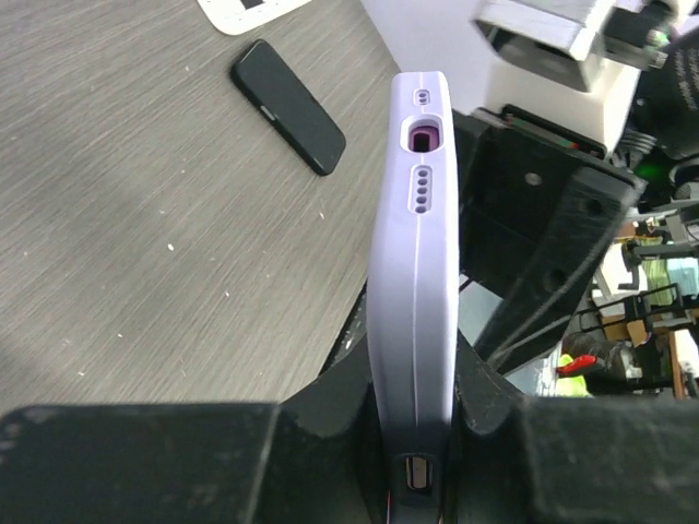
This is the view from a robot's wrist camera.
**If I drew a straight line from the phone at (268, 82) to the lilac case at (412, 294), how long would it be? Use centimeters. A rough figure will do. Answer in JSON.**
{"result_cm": 50}

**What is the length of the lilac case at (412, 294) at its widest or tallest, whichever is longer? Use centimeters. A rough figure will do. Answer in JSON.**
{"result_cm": 9}

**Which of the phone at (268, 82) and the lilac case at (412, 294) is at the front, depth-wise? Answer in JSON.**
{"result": "lilac case"}

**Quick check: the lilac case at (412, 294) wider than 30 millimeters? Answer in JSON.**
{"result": false}

